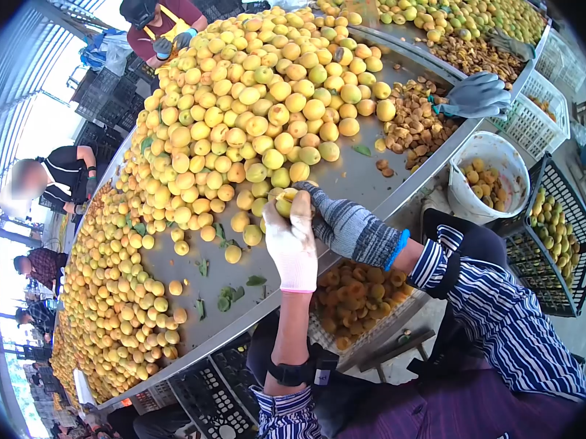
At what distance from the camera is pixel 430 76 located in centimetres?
41.4

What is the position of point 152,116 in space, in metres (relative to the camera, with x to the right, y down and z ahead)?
(-0.388, -0.292, 0.488)

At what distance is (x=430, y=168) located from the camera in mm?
347

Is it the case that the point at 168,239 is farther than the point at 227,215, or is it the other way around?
the point at 168,239

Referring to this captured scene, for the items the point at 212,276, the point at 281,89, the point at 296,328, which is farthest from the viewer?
the point at 212,276

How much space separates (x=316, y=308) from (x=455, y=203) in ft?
1.93

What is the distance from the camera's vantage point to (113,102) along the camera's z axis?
4.627 feet

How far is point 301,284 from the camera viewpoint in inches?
10.88

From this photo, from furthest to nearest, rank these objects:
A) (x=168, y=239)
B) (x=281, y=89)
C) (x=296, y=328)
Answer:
(x=168, y=239) → (x=281, y=89) → (x=296, y=328)

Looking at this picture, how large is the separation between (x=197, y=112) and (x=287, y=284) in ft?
1.46

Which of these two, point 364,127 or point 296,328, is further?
point 364,127

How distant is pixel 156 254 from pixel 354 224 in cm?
62.9

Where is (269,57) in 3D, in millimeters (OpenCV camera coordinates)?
(-53, -386, 431)

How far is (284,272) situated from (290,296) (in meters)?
0.03

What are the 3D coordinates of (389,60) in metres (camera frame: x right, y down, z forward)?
(0.270, -0.448, 0.472)

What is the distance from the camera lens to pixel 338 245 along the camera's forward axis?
268mm

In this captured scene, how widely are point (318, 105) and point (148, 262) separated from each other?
677mm

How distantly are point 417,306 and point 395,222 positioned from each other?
38.0 centimetres

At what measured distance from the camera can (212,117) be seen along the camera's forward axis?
45.8 cm

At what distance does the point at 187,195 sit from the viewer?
531 mm

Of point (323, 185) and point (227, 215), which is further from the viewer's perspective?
point (227, 215)

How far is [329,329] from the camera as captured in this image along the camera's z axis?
2.179ft

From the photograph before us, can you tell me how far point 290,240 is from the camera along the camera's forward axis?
0.912 ft
